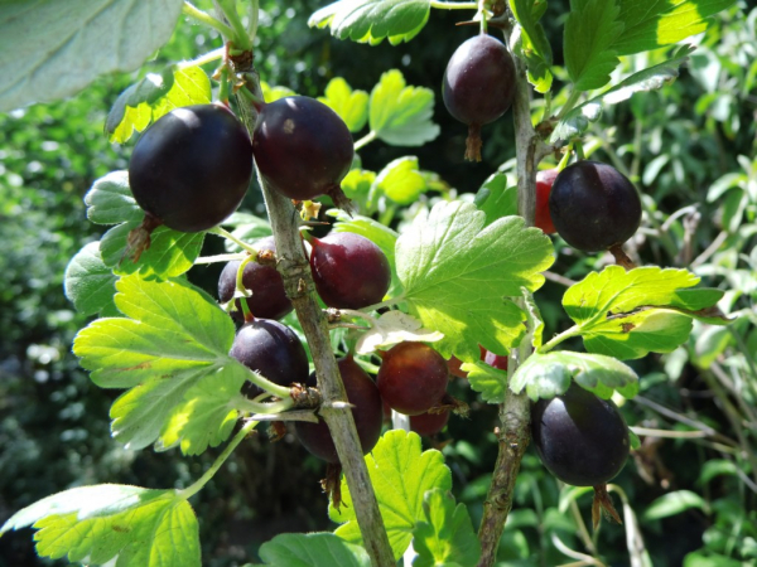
Width-wise, the green leaf seen at (162, 360) comes in at 0.9 inches.
From where the picture was taken, the green leaf seen at (162, 360) is about 4.9 inches away.
The real-world width of the ripe gooseberry seen at (192, 168) is close to 0.5 inches.
The ripe gooseberry seen at (192, 168) sits 4.7 inches from the camera.
